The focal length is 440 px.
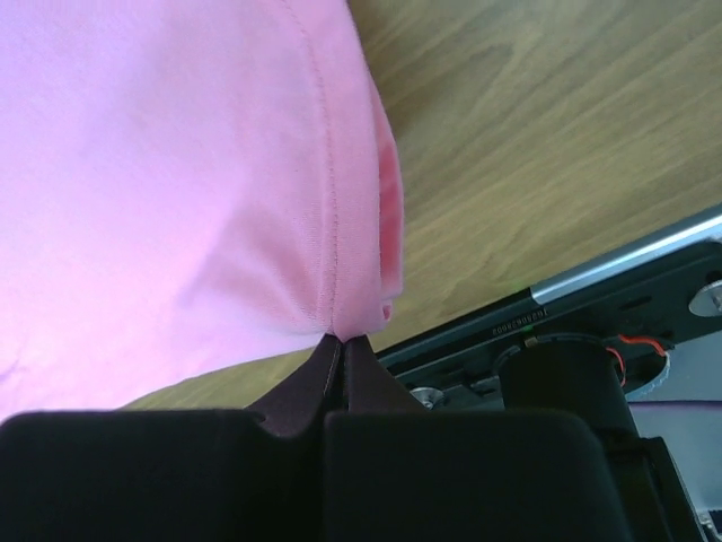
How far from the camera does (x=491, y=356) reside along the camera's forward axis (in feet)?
0.878

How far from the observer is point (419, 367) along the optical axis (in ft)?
0.945

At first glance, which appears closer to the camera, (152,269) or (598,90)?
(598,90)

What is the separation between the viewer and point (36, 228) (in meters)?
0.206

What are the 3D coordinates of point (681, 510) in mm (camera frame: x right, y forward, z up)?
(119, 164, -89)

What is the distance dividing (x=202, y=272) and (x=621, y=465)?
201 mm

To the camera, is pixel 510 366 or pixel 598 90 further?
pixel 510 366

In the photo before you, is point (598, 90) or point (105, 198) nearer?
point (598, 90)

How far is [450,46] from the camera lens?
142 millimetres

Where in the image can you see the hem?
[332,215]

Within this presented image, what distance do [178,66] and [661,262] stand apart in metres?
0.227

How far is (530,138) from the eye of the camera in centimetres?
16.6

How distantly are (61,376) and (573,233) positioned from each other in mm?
321

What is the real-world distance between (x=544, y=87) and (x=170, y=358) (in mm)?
241

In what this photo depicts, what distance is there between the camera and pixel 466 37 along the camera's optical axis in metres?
0.140

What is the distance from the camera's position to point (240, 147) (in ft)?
0.549

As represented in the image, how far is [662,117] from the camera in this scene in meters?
0.158

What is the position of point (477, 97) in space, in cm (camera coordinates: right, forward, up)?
(4.0, 15.5, 6.2)
